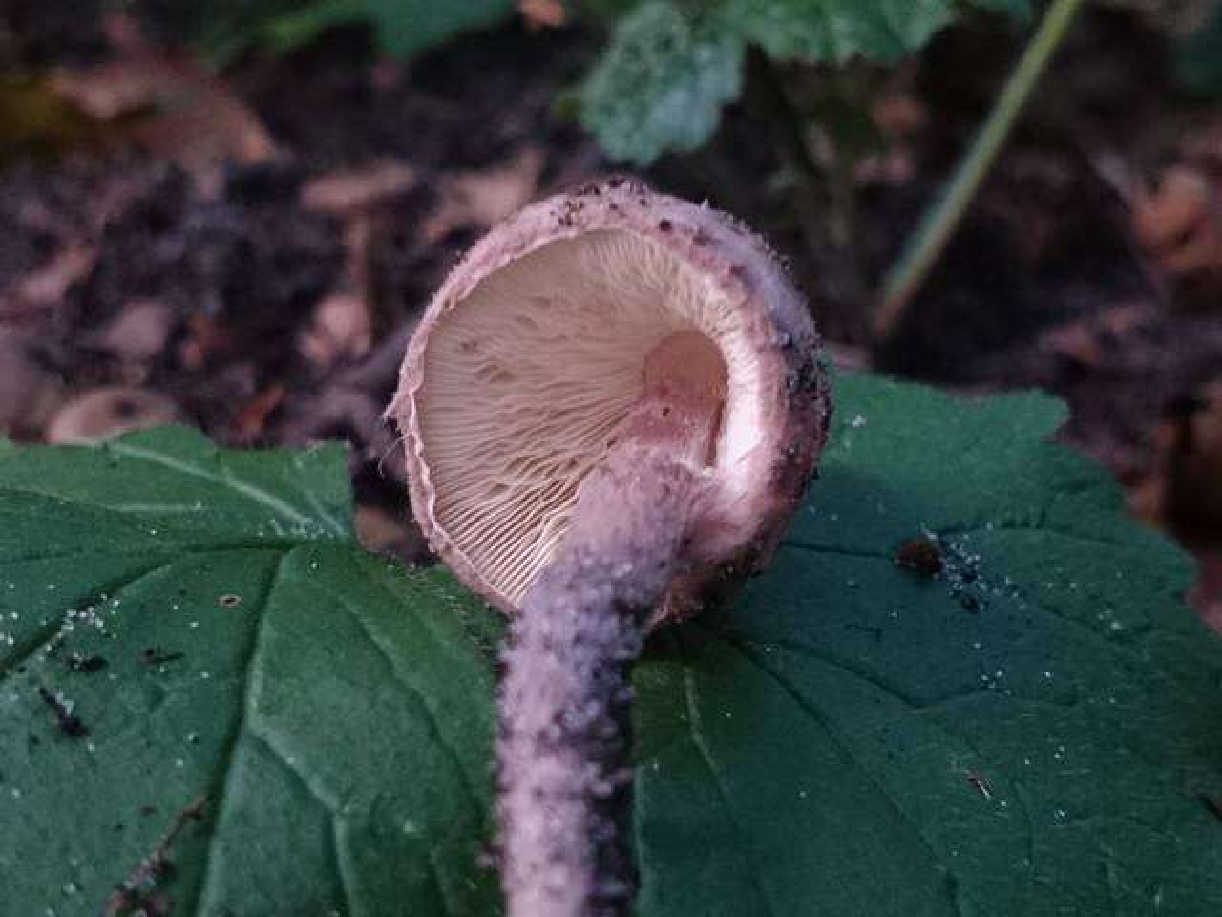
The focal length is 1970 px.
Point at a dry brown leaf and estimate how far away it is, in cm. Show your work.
Pixel: (170, 109)
Edge pixels: (60, 71), (275, 149)
Apparent span = √((275 - 60)² + (149 - 71)²) = 229 px
Actual span ≈ 3.1 cm
Depth = focal length × actual span / apparent span = 1970 × 3.1 / 229 = 26.7 cm
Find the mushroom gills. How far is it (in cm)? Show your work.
Pixel: (569, 388)
Edge pixels: (432, 511), (703, 274)
Apparent span = √((703 - 432)² + (511 - 274)²) = 360 px
Actual span ≈ 2.6 cm
Depth = focal length × actual span / apparent span = 1970 × 2.6 / 360 = 14.2 cm
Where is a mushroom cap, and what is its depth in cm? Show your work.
Pixel: (583, 373)
Edge pixels: (407, 449), (808, 312)
Apparent span = √((808 - 407)² + (449 - 312)²) = 424 px
Actual span ≈ 3.0 cm
Depth = focal length × actual span / apparent span = 1970 × 3.0 / 424 = 13.9 cm
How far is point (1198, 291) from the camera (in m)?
0.24
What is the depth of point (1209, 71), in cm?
26.3
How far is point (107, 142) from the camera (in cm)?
25.7
